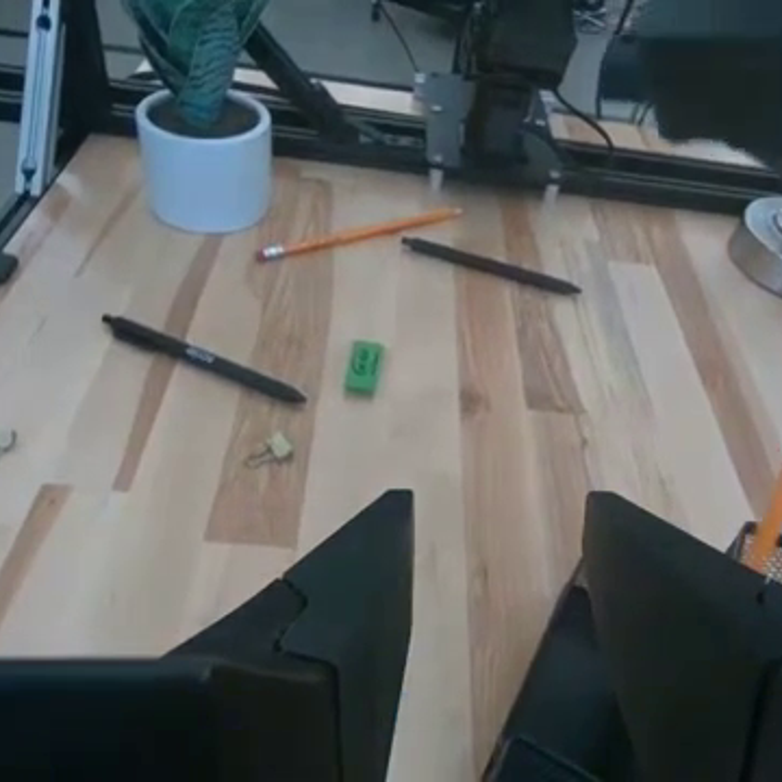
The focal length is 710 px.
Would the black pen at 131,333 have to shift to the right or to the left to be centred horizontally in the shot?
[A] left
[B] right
[B] right
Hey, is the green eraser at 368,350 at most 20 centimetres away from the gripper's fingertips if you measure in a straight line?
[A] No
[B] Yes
[A] No
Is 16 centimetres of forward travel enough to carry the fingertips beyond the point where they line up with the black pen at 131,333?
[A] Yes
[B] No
[B] No
